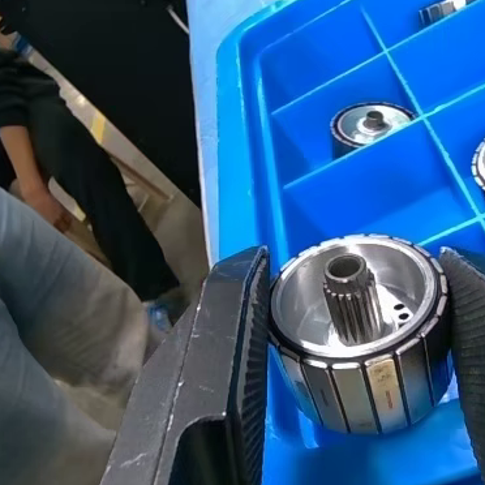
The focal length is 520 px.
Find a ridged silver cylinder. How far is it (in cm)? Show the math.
Pixel: (351, 297)
Edges: (343, 254), (360, 343)
Size in the image = sqrt((360 - 343)^2 + (343 - 254)^2) = 91 px
Real size: about 1.6 cm
Distance = focal length * real size / size in the image = 520 * 1.6 / 91 = 9.1 cm
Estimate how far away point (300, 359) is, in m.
0.09
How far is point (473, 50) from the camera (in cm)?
20.4
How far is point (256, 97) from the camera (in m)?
0.22
